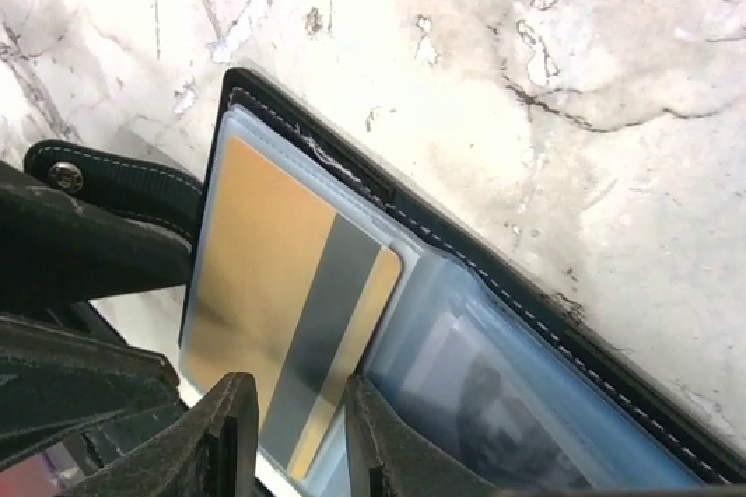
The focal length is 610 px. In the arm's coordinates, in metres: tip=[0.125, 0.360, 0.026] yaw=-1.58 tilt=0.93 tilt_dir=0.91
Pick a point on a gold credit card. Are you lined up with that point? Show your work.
Gold credit card: at (294, 279)
Spot straight below the gripper: (330, 375)
Offset right in the image ≈ -0.011 m
Offset up in the image ≈ 0.024 m
Image right, in the arm's axes = (cos(yaw), sin(yaw)) = (cos(-1.58), sin(-1.58)) = (-0.009, -1.000)
Image up, in the arm's axes = (-sin(yaw), cos(yaw)) = (1.000, -0.009)
Move = offset right · image right + offset up · image up = -0.011 · (-0.009, -1.000) + 0.024 · (1.000, -0.009) = (0.024, 0.011) m
Goal = tip + move = (0.125, 0.360) + (0.024, 0.011) = (0.149, 0.371) m
Distance to move = √(0.024² + 0.011²) = 0.026 m
Lined up (within 0.02 m)? 0.026 ≥ 0.02, so no
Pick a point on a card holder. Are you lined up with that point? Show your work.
Card holder: at (508, 304)
Spot straight below the gripper: (330, 375)
Offset right in the image ≈ 0.047 m
Offset up in the image ≈ 0.031 m
Image right, in the arm's axes = (cos(yaw), sin(yaw)) = (cos(-1.58), sin(-1.58)) = (-0.009, -1.000)
Image up, in the arm's axes = (-sin(yaw), cos(yaw)) = (1.000, -0.009)
Move = offset right · image right + offset up · image up = 0.047 · (-0.009, -1.000) + 0.031 · (1.000, -0.009) = (0.031, -0.047) m
Goal = tip + move = (0.125, 0.360) + (0.031, -0.047) = (0.156, 0.313) m
Distance to move = √(0.031² + (-0.047)²) = 0.056 m
Lined up (within 0.02 m)? 0.056 ≥ 0.02, so no
